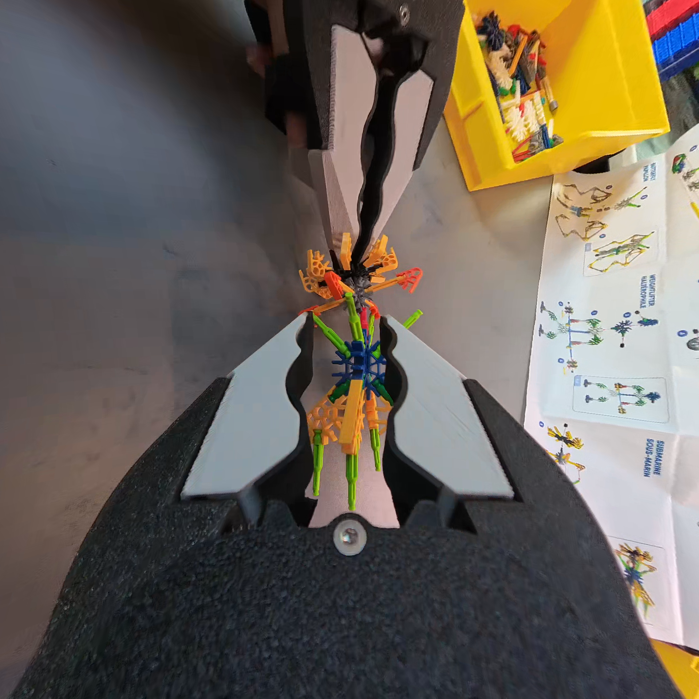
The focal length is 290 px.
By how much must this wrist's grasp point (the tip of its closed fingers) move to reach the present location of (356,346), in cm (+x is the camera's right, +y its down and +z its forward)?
(0.4, 1.3, 0.6)

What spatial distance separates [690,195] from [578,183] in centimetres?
13.4

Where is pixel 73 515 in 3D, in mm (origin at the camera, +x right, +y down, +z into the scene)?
(-121, 73, 128)

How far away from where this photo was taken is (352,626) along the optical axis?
4.2 cm

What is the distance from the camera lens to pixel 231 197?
0.18 metres

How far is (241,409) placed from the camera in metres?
0.08

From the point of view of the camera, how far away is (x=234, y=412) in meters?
0.08

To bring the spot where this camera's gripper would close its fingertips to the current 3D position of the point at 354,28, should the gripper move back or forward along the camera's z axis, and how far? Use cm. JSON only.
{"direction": "back", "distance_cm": 3.1}

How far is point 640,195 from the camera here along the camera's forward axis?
0.38 meters

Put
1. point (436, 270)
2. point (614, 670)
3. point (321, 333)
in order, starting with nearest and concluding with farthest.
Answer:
point (614, 670) → point (321, 333) → point (436, 270)

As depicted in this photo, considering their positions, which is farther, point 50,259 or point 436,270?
point 436,270

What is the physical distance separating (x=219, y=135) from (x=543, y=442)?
1.321ft

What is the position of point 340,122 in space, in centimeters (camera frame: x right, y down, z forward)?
(-0.4, -10.1, 13.0)

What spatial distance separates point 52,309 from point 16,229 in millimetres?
37

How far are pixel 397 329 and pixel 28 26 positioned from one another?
221mm

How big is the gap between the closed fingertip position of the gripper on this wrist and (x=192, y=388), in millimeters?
91

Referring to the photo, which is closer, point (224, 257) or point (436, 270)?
point (224, 257)

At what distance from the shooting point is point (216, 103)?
0.18 m

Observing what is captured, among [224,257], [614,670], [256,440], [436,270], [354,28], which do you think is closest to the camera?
[614,670]

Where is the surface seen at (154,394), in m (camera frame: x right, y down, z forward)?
(-0.099, 0.023, 0.148)

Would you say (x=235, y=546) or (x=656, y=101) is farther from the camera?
(x=656, y=101)

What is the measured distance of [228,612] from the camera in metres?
0.04

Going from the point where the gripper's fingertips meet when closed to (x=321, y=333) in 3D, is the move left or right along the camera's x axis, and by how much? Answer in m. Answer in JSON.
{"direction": "left", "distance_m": 0.019}

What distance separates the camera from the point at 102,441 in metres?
0.14

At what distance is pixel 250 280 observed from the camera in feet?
0.59

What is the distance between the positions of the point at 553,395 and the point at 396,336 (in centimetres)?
31.7

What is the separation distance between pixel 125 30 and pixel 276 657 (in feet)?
0.87
